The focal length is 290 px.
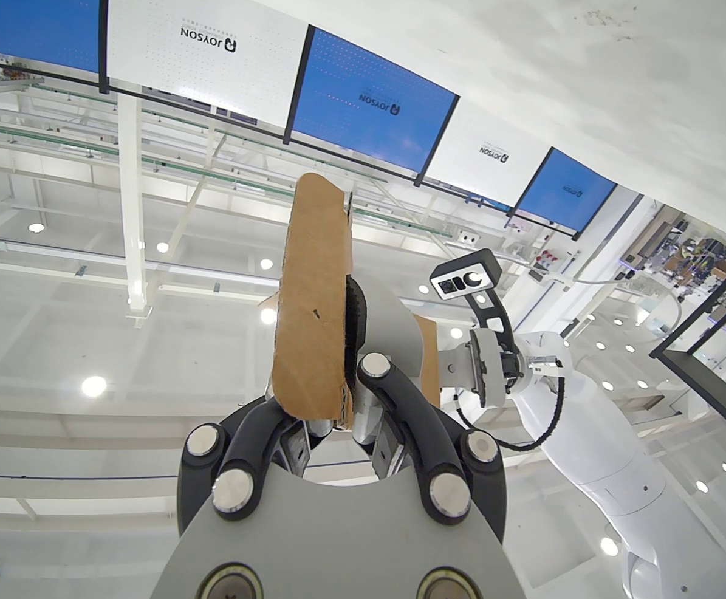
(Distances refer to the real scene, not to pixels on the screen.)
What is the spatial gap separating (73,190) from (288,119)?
3.948 metres

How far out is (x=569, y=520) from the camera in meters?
3.402

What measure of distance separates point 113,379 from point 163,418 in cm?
70.1

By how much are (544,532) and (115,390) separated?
4.986 meters

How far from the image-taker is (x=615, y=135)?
262 mm

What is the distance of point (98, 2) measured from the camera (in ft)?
4.891

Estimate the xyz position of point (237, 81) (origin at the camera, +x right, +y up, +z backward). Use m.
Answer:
(-0.875, 1.508, -1.896)

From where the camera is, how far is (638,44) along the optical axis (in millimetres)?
108

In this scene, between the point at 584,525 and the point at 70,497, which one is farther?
the point at 584,525

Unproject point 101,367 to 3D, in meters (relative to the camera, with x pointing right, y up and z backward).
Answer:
(-2.888, -0.754, -3.096)

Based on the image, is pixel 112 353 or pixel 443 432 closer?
pixel 443 432

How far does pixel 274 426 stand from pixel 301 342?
0.023 metres

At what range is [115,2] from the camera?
4.927ft

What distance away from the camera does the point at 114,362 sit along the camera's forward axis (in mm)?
3169

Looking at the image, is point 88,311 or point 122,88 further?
point 88,311

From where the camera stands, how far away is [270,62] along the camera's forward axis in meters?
1.836

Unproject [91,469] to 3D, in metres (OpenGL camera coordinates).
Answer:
(-2.684, -1.689, -2.727)

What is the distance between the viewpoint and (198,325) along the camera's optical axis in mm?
3705

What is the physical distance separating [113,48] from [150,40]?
275 mm

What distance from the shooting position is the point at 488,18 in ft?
0.509

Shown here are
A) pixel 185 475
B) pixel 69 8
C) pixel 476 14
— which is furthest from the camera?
pixel 69 8

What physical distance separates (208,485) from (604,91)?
294mm

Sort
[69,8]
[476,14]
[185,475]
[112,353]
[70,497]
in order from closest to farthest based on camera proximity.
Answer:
1. [185,475]
2. [476,14]
3. [69,8]
4. [70,497]
5. [112,353]
